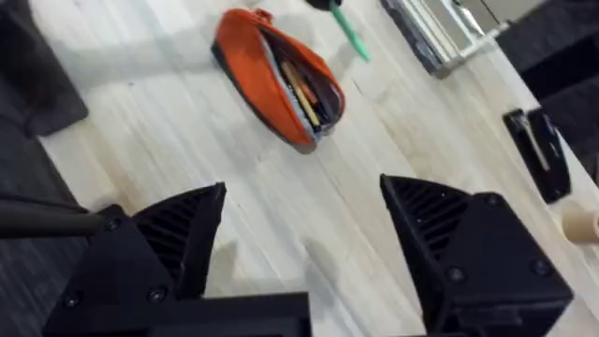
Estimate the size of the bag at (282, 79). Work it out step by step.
True size ≈ 22.9 cm
Opposite edges: (222, 19), (330, 127)
Size in pixels = √((330 - 222)² + (127 - 19)²) = 153 px
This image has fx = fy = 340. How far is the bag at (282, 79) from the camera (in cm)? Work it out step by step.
Depth = focal length · true size / size in pixels = 340 · 22.9 / 153 = 50.9 cm
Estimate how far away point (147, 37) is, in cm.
53.6
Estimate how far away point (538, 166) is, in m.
0.621
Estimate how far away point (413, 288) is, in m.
0.542
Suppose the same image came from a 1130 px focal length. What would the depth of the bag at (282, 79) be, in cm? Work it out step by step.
Depth = focal length · true size / size in pixels = 1130 · 22.9 / 153 = 169.1 cm
